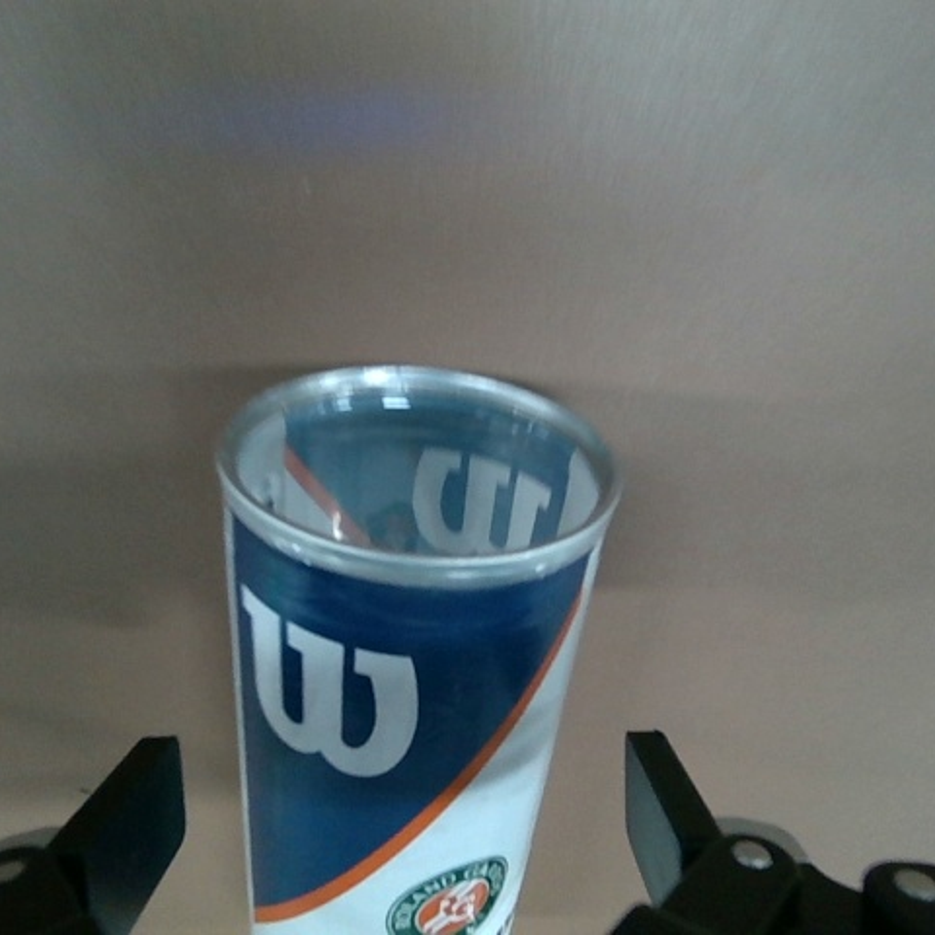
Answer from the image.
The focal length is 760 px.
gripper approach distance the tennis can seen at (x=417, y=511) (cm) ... 1.8
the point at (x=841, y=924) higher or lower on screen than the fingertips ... lower
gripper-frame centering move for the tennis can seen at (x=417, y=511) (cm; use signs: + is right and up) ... [0.2, 4.9]
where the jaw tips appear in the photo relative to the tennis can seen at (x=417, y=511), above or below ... below
